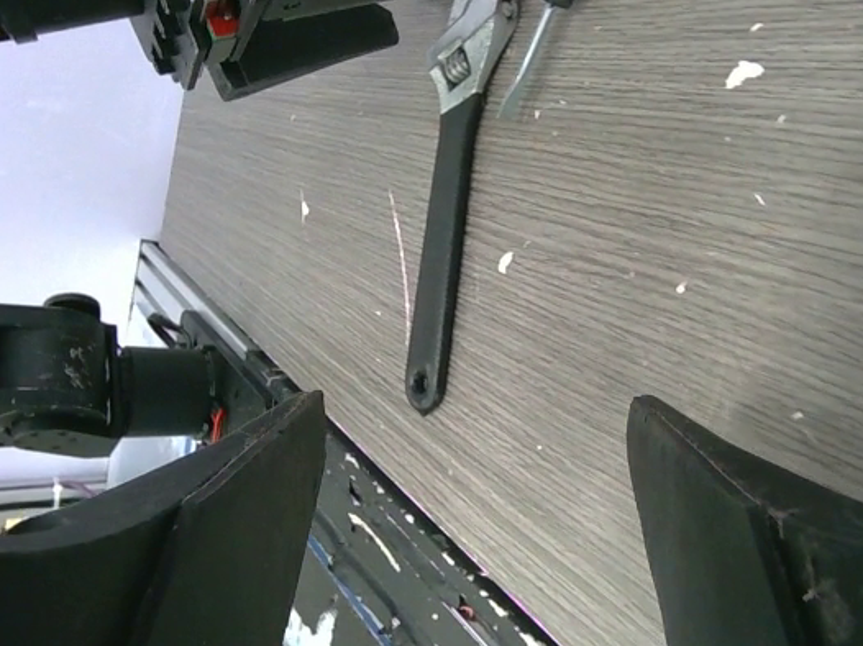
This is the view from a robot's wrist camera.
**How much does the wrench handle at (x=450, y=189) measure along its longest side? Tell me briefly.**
About 13.4 centimetres.

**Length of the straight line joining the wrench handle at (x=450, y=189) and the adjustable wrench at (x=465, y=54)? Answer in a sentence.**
It comes to 5.7 centimetres.

